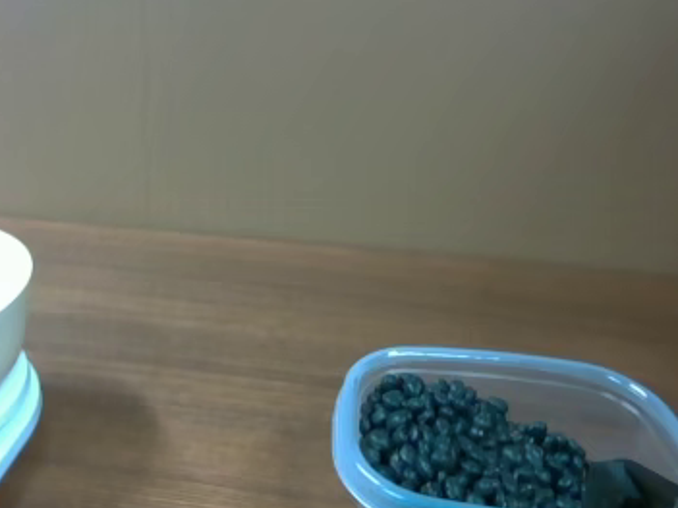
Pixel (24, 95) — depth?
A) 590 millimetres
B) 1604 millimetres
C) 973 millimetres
A)

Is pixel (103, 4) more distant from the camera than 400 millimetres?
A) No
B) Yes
B)

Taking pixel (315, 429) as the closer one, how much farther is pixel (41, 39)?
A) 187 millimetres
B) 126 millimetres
A)

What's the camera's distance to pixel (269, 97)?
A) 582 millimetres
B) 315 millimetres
A)

